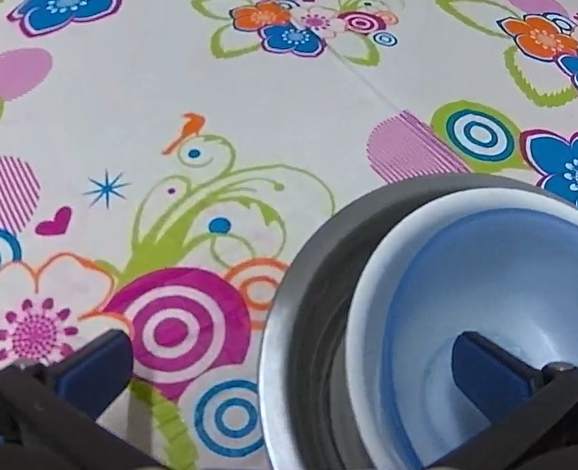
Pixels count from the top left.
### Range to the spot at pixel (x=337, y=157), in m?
0.223 m from the camera.

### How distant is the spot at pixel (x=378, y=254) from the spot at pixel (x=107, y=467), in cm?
Roughly 9.1 cm.

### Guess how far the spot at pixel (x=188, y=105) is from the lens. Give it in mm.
238 mm, roughly.

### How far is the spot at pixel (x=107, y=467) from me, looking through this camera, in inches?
About 2.5 in.

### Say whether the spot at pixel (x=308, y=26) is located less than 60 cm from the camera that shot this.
yes

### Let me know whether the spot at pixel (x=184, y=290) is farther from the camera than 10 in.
no

